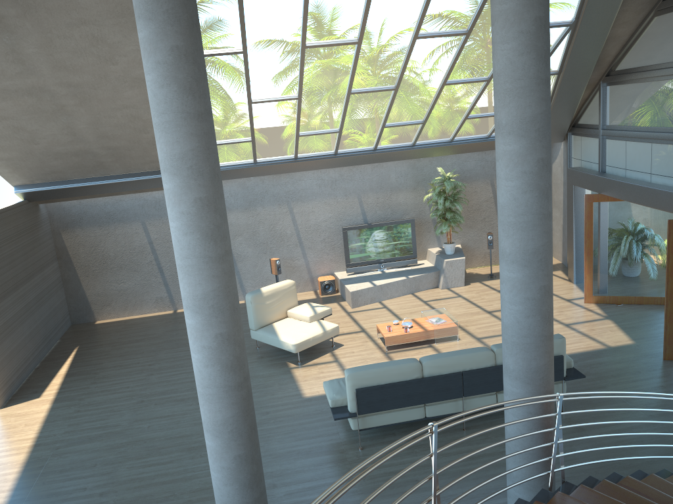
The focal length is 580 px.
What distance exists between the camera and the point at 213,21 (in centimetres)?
694

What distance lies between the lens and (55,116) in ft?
27.6

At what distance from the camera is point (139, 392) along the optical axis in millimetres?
8678

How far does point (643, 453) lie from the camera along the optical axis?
239 inches

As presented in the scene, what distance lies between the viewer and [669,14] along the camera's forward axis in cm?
799

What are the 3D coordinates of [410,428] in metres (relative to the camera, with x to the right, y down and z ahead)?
(0.88, 2.11, 6.95)

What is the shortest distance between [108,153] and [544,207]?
782cm

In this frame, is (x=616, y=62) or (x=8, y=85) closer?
(x=8, y=85)

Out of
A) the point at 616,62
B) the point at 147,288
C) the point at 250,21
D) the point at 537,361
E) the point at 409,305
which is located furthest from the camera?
the point at 147,288

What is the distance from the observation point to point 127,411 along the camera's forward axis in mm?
8090

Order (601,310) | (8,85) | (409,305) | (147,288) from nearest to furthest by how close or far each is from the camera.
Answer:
(8,85) < (601,310) < (409,305) < (147,288)

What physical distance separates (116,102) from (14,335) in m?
4.16

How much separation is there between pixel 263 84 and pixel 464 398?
16.8ft

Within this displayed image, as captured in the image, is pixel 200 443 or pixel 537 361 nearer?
pixel 537 361

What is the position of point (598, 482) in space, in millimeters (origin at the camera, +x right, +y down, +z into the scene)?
(2120, 1870, 4718)

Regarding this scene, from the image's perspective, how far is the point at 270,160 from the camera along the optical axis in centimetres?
1086

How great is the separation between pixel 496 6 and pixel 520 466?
3137 millimetres

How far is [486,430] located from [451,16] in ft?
19.1

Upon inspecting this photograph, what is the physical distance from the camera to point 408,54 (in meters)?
8.21

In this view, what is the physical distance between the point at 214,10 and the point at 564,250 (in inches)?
365

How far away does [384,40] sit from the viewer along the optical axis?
786 centimetres

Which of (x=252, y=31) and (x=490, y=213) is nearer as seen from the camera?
(x=252, y=31)

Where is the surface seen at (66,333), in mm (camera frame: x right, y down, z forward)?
(-5419, 1626, 11679)
